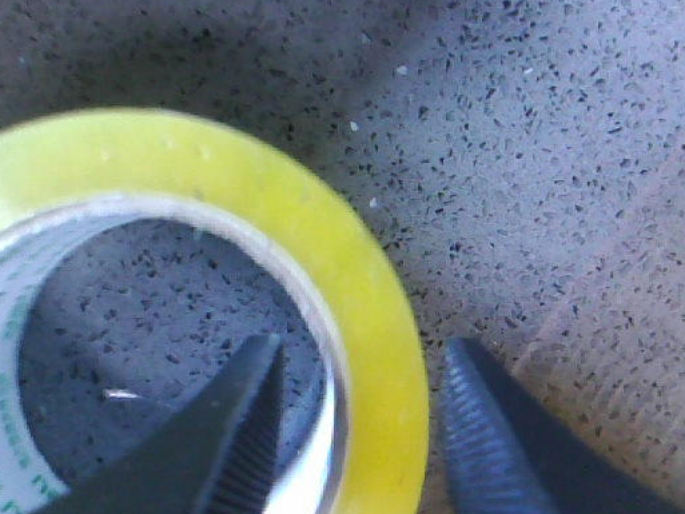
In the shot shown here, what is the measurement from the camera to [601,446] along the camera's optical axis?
0.601 feet

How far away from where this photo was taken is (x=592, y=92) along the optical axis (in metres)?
0.17

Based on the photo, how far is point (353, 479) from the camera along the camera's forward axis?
0.11 metres

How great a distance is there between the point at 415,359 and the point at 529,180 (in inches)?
3.27

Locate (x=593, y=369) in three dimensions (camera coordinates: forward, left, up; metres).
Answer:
(0.182, -0.069, -0.031)

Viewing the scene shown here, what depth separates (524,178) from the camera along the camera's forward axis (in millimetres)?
175

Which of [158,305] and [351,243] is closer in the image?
[351,243]

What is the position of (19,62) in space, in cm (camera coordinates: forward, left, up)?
(15.8, 7.7, 4.7)

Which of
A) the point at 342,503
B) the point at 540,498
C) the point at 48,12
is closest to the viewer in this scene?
the point at 540,498

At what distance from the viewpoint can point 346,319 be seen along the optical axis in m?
0.11

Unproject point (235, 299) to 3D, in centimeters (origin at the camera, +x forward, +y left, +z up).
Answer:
(16.9, 2.7, -1.1)

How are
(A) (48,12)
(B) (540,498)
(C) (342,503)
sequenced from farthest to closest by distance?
(A) (48,12), (C) (342,503), (B) (540,498)

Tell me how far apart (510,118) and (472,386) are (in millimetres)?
98

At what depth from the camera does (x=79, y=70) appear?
16.0 cm

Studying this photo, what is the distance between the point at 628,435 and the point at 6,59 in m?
0.19

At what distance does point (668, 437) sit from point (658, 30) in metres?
0.11

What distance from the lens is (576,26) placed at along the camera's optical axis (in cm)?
17.4

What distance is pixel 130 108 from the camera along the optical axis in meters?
0.16

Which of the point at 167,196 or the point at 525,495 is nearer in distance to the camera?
the point at 525,495

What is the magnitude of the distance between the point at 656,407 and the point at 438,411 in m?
0.06

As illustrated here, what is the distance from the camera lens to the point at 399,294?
11.9cm

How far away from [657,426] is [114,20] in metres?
0.18
